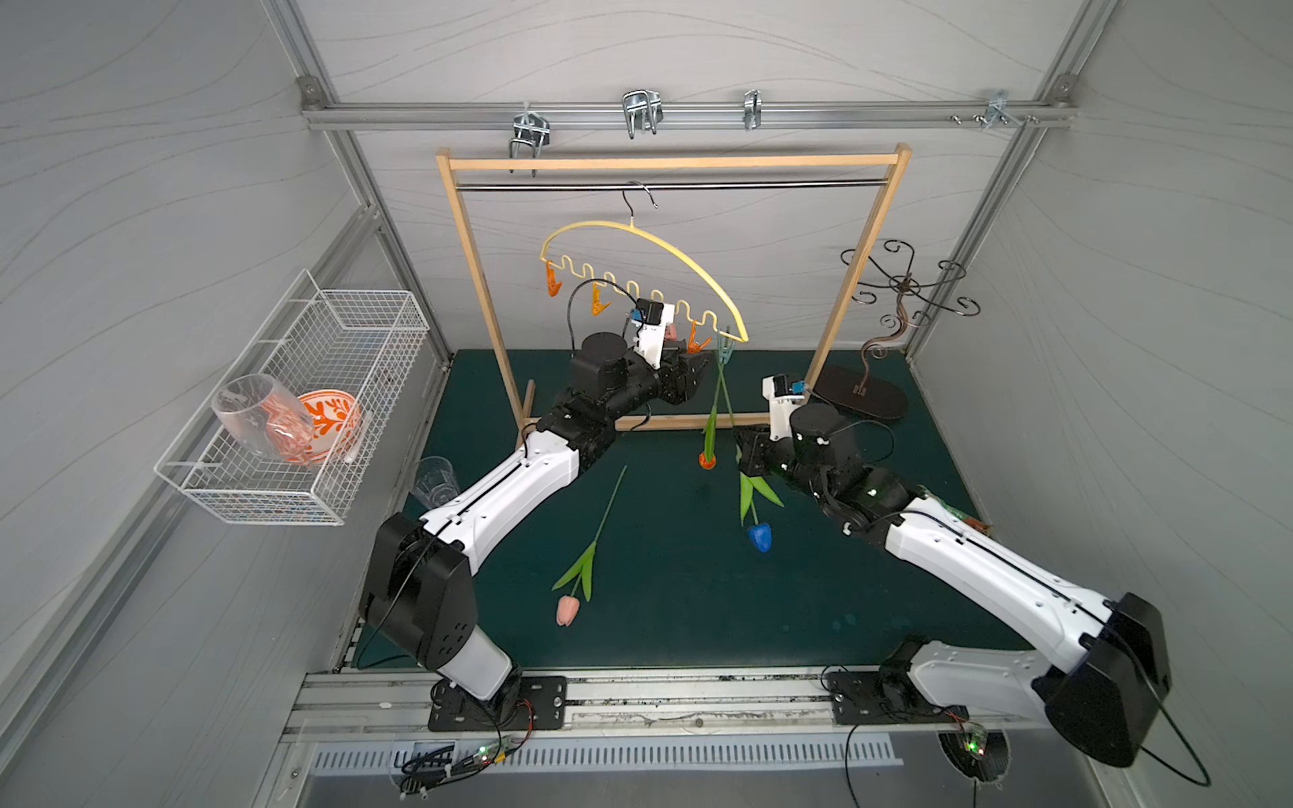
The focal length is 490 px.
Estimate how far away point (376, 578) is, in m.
0.46
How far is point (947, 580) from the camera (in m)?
0.51
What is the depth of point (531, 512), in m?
0.55
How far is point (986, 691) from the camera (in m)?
0.54
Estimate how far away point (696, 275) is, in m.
0.71
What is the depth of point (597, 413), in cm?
62.5
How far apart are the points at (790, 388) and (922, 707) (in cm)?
45.5
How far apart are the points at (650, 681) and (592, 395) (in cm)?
49.0
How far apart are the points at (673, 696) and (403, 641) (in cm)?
47.7
